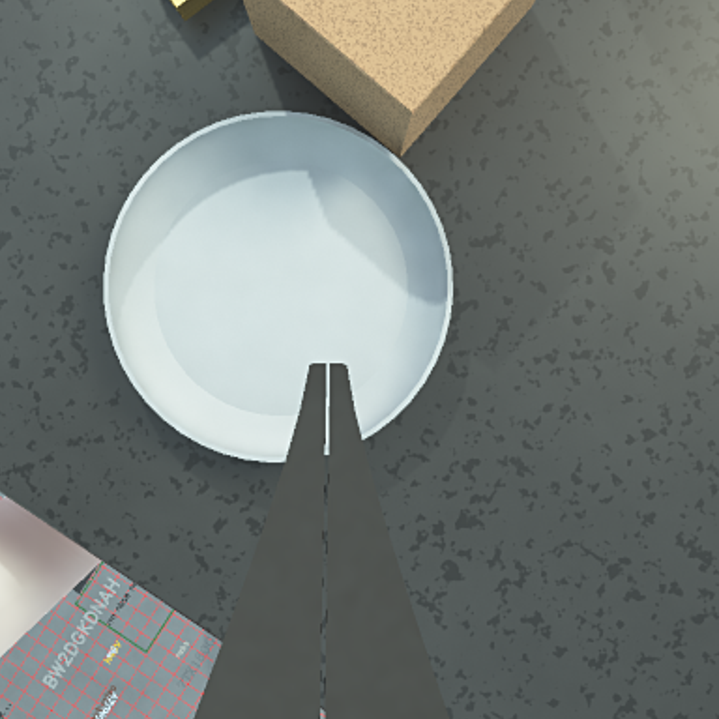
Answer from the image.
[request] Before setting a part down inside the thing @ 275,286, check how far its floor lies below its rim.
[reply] ~17 millimetres
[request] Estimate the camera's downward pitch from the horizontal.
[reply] ~87 degrees
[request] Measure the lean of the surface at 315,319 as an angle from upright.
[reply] ~90 degrees
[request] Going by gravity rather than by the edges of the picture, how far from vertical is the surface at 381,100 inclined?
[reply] ~1 degree
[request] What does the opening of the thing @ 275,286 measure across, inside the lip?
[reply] ~166 millimetres
